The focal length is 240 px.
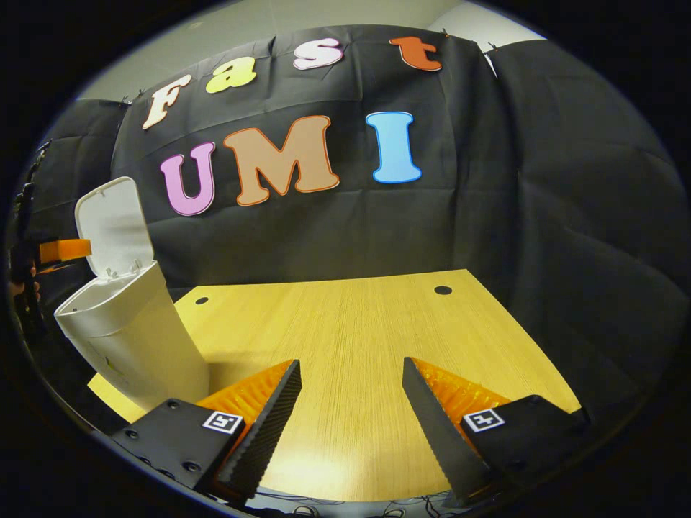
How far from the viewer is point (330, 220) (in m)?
0.757

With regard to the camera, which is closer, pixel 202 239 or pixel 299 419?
pixel 299 419

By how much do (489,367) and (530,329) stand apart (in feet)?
1.823

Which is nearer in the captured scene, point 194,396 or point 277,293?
point 194,396

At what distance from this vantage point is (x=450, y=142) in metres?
0.635

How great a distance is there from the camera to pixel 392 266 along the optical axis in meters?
0.796

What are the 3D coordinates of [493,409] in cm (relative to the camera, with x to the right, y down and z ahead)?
(6.1, 6.7, 6.3)

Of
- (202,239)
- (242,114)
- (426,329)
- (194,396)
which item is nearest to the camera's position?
(194,396)

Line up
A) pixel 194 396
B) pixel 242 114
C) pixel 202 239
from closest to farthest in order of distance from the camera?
1. pixel 194 396
2. pixel 242 114
3. pixel 202 239

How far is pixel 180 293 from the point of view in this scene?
0.859 m

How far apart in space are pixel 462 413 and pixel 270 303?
66.7 cm

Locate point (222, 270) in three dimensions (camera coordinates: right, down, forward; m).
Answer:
(-0.475, 0.041, 0.832)

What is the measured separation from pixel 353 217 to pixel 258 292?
424 millimetres

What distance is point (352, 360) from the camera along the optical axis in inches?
16.38

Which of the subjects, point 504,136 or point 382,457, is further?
point 504,136

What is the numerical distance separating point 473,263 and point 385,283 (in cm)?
34.2

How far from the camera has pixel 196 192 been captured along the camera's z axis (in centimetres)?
72.0

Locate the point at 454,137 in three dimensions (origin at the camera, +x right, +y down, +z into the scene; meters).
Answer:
(0.353, -0.464, 0.627)

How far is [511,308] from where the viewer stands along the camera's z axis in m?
0.769

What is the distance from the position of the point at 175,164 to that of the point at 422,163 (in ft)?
2.946

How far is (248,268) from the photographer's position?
0.826 meters

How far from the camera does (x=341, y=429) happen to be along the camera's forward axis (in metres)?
0.259

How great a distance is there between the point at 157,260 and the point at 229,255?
38.7 centimetres
